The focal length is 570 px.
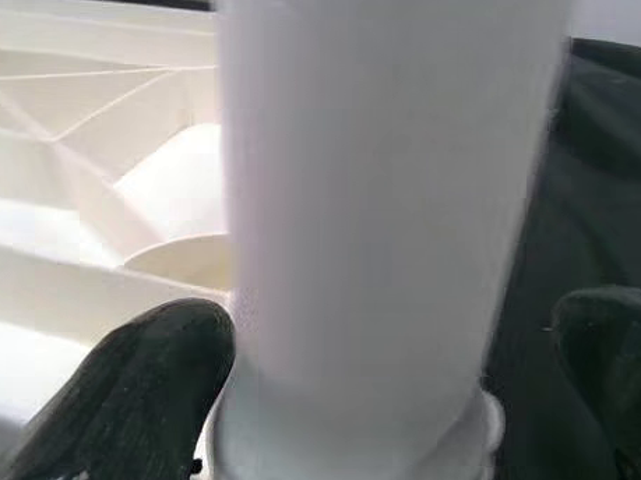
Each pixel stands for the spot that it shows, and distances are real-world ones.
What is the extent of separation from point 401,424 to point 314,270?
2.7 centimetres

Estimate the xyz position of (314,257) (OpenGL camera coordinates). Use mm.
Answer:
(-1, -2, -64)

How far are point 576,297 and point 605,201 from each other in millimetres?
184

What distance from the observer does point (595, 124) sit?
0.33m

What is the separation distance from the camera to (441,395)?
74 mm

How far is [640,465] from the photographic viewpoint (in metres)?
0.07

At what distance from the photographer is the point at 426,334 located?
0.222 ft

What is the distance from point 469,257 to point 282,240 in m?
0.02

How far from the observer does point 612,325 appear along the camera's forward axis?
8.2 cm

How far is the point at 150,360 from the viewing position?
0.07m

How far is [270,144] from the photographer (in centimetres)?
6.0

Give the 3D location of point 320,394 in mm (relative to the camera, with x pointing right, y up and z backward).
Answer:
(0, -21, -76)

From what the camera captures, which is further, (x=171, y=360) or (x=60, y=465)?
(x=171, y=360)

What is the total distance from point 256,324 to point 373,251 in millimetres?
24

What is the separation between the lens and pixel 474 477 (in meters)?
0.09

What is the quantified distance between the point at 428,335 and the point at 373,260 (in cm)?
1.4

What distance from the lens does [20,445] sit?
6.0 cm

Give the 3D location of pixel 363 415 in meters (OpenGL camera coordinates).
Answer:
(0.006, -0.024, -0.076)
